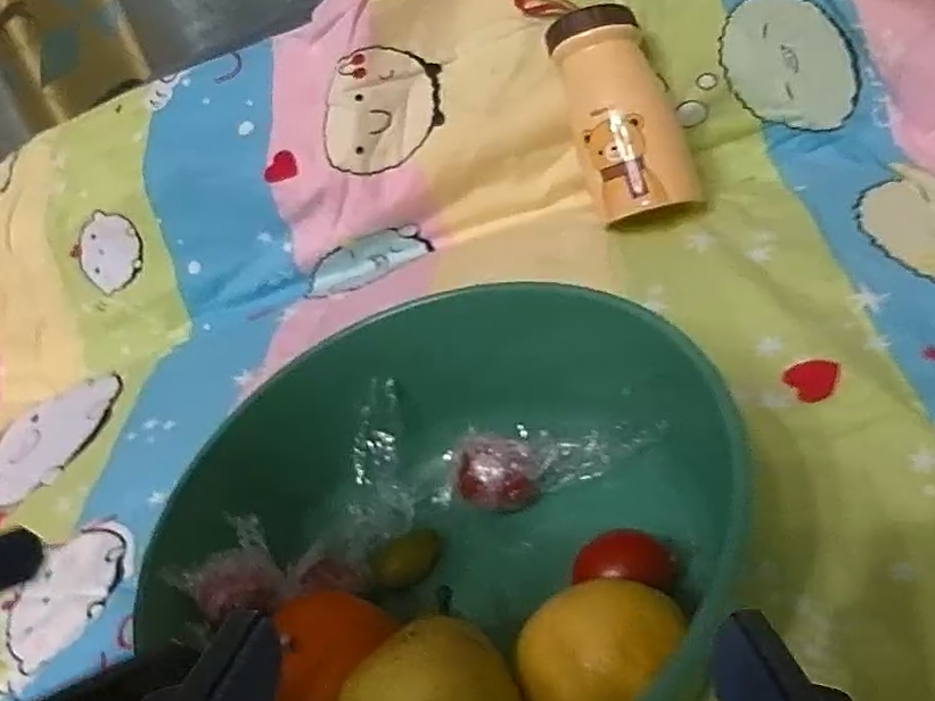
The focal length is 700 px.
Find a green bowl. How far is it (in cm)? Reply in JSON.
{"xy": [565, 360], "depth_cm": 27.0}
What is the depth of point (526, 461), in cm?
27.9
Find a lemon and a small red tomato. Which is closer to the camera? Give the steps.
Lemon: at (597, 642), depth ≈ 18.0 cm
Small red tomato: at (634, 555), depth ≈ 22.9 cm
Comparison: 18.0 < 22.9
Closer: lemon
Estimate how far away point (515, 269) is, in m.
0.432
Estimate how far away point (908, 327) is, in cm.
30.3
